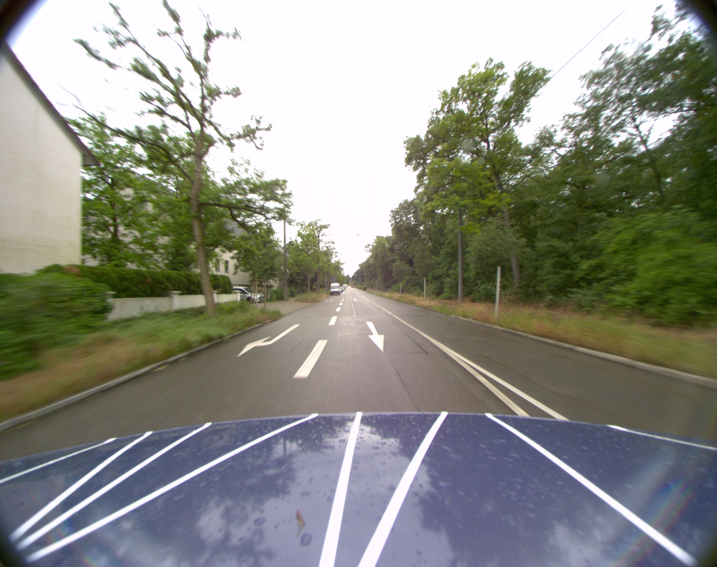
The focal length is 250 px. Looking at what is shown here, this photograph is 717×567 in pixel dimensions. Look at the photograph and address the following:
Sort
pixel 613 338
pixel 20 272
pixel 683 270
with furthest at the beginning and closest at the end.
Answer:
pixel 20 272 → pixel 683 270 → pixel 613 338

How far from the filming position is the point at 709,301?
26.8 ft

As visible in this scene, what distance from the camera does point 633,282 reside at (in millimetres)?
10465

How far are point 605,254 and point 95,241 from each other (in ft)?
101

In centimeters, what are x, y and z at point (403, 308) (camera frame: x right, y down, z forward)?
(324, 165, 1865)

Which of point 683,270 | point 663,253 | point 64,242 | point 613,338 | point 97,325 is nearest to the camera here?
point 613,338

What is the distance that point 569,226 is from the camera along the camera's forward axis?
15.6m

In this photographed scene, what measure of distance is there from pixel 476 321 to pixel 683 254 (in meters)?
6.94

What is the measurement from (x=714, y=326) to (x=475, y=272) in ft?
51.2

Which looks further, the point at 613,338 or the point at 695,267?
the point at 695,267

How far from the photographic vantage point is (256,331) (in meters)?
10.1

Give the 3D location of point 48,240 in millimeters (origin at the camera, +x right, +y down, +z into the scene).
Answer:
(-13423, -1958, 10859)

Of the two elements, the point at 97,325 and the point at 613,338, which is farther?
the point at 97,325

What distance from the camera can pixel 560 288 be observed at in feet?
57.5

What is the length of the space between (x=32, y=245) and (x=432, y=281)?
36.5 m

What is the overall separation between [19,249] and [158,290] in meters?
4.69

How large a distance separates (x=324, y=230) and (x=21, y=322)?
1498 inches

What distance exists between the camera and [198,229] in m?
9.19

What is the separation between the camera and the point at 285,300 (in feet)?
97.9

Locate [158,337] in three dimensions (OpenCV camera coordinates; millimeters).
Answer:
(-5149, 1299, 6447)

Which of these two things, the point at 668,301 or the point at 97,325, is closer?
the point at 97,325

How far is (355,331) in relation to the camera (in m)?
9.30

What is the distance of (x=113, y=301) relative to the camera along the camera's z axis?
9.79 metres
